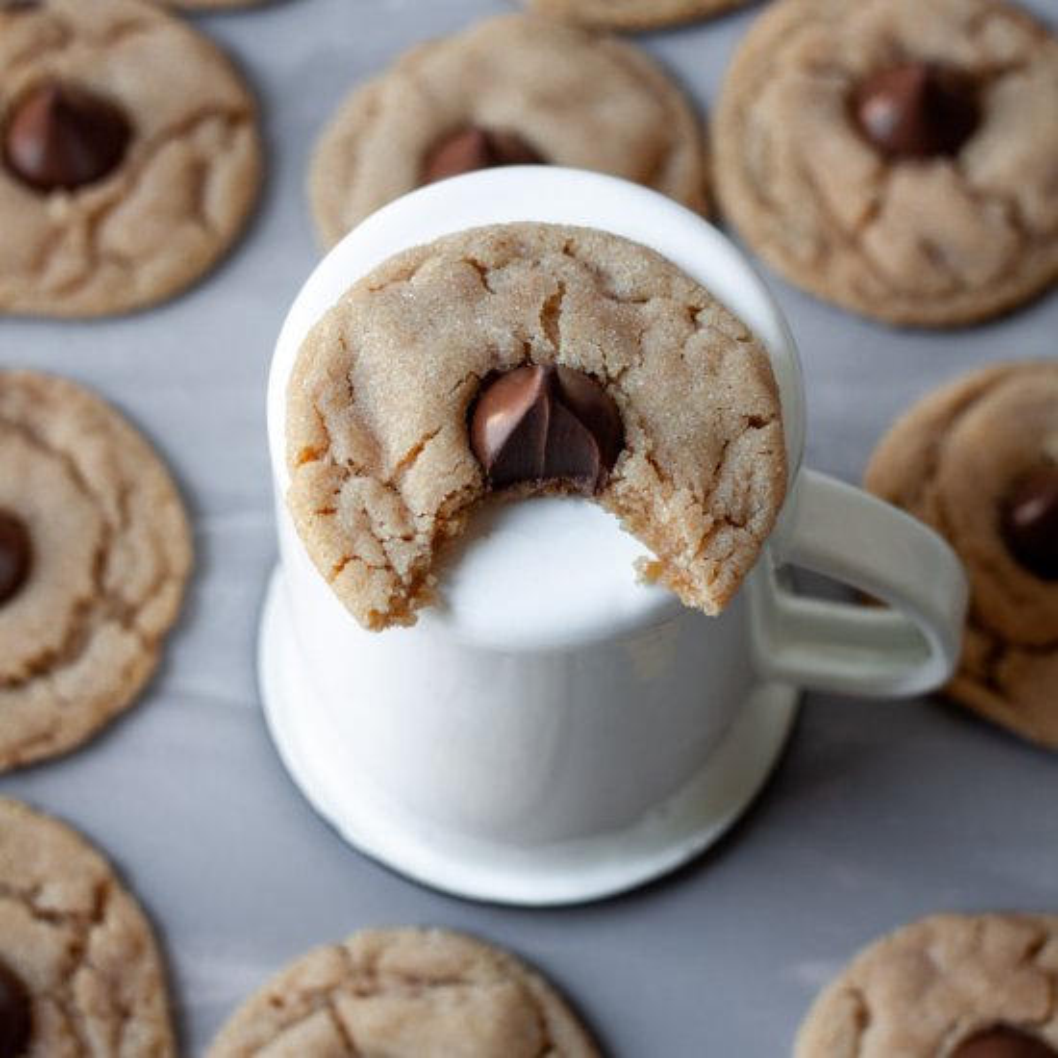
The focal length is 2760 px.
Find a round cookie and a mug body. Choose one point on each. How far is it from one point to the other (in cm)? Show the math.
Round cookie: pixel (529, 324), depth ≈ 40.5 cm
Mug body: pixel (518, 712), depth ≈ 42.2 cm
Gap across the image ≈ 5.8 cm
Depth gap = 42.2 - 40.5 = 1.7 cm
Distance = √(gap across the image² + depth gap²) = √(5.8² + 1.7²) = 6.0 cm
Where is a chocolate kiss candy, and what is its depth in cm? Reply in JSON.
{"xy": [547, 429], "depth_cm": 39.0}
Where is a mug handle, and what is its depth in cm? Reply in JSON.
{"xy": [872, 570], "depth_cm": 42.6}
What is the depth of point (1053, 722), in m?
0.480
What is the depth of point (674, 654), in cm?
42.0
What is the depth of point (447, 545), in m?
0.401
